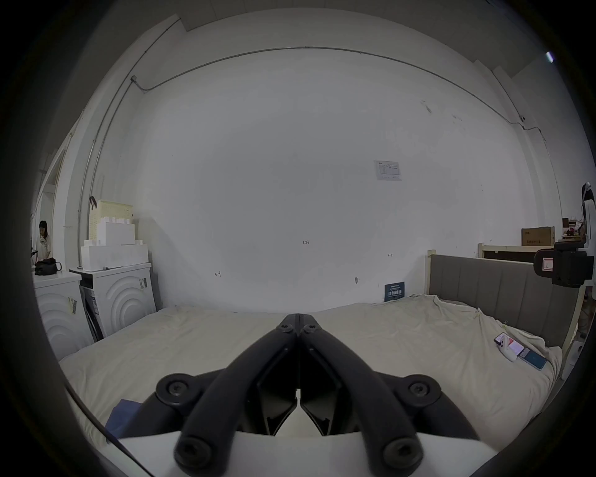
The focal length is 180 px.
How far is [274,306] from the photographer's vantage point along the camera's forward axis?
1.154 m

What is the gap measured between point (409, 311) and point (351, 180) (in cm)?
94.6

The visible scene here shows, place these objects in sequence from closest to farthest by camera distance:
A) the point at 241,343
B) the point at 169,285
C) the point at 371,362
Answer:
the point at 371,362
the point at 241,343
the point at 169,285

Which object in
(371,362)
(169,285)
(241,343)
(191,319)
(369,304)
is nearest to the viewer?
(371,362)

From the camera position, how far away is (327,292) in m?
1.155

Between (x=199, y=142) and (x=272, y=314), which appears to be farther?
(x=199, y=142)

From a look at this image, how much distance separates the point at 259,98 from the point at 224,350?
178.9 cm

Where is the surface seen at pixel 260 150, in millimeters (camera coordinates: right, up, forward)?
(-278, 656, 1177)

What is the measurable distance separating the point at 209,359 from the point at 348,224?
110.1cm

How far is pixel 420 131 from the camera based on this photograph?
1.160 metres

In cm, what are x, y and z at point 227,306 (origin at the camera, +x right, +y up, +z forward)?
(-52.0, -49.6, 115.9)

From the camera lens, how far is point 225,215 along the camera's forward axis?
3.852 ft

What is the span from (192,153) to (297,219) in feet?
3.478

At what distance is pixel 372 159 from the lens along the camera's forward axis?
1167mm

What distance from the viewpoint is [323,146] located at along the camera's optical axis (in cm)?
117.2

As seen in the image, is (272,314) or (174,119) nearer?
(272,314)

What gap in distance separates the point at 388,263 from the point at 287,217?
788mm

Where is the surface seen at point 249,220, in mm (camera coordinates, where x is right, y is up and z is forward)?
(-336, 131, 1171)

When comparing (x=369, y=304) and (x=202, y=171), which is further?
(x=202, y=171)

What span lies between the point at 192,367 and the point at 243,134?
1487 millimetres

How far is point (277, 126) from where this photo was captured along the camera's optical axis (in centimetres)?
117.8

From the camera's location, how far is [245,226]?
1171 mm

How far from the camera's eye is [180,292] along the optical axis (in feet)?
3.833
